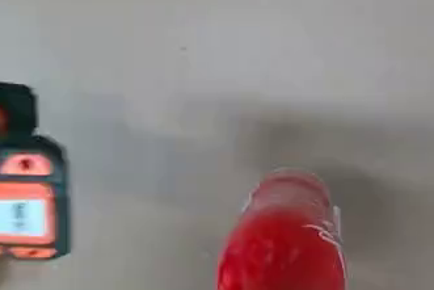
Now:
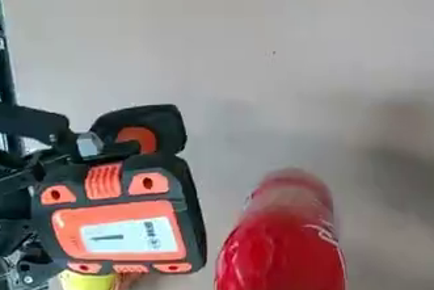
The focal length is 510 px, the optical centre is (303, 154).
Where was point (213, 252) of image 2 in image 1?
[80, 246]
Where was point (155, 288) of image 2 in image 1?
[0, 281]
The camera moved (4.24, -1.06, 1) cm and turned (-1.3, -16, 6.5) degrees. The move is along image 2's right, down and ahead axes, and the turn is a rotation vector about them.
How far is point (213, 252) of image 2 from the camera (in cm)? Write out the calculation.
In image 1: (80, 246)
Lens distortion: small
Corrected for the turn = (80, 246) rotated by (1.3, 16, -6.5) degrees = (245, 243)
Parallax in x = 245 - 213 = 32 px
Pixels from centre = 245 - 303 = -58 px
Depth = (focal length * move right - pixels from centre * move ahead) / parallax = (510 * 4.24 - (-58) * 1) / 32 = (2162.4 - (-58)) / 32 = 2220.4 / 32 = 69.4 cm
